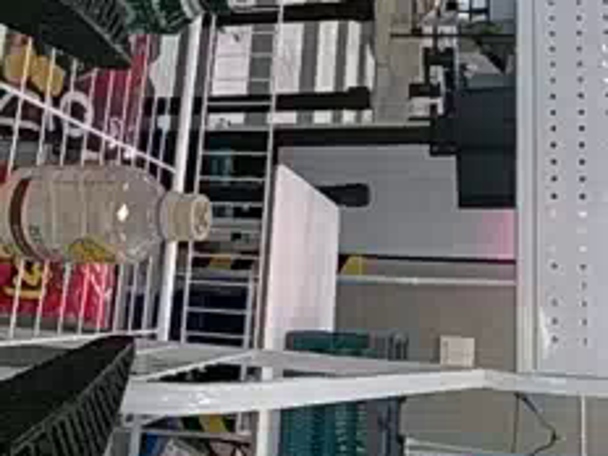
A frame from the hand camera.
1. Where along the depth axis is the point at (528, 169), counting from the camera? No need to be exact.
It's 50 centimeters away.
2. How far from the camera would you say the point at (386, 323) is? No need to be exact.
Depth: 214 centimeters.
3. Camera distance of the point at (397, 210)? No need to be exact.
Maybe 215 centimeters.
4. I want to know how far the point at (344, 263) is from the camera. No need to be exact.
Maybe 220 centimeters.
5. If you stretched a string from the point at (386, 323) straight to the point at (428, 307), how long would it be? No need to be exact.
approx 17 centimeters
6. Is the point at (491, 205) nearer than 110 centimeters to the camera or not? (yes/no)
no
